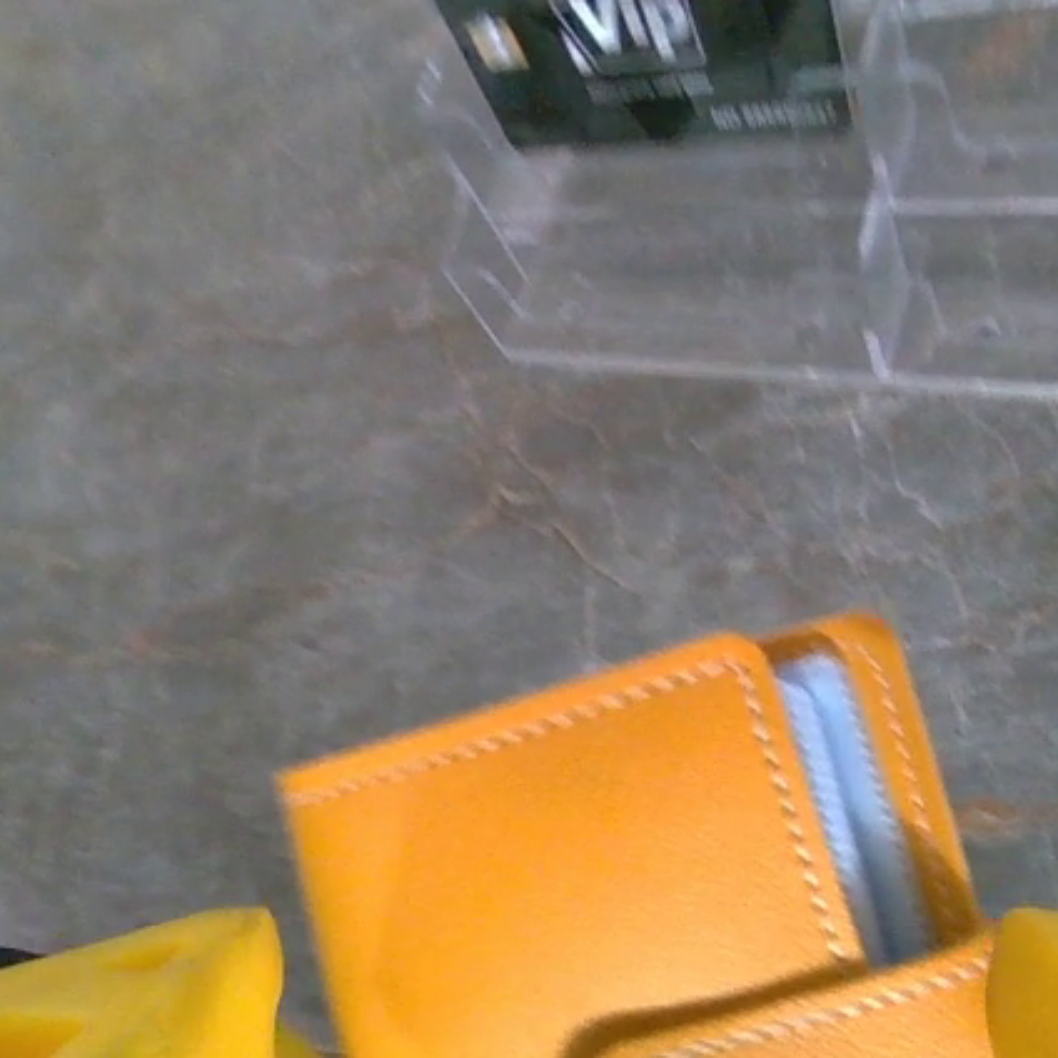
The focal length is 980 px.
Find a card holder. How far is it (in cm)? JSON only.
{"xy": [669, 842], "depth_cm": 10.5}
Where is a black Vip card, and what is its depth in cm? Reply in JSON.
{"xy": [577, 73], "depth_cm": 20.6}
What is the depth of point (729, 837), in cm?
10.4
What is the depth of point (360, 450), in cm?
26.2
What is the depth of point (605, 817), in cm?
10.6
